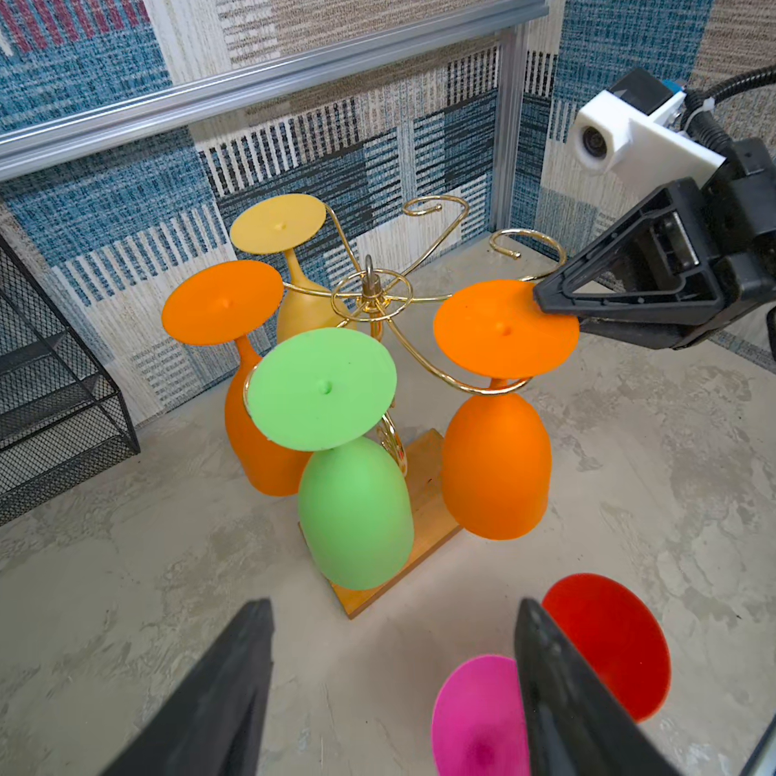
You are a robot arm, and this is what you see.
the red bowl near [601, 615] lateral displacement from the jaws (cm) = 16 to the right
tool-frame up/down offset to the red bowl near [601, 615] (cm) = 21 down
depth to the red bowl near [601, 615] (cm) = 33
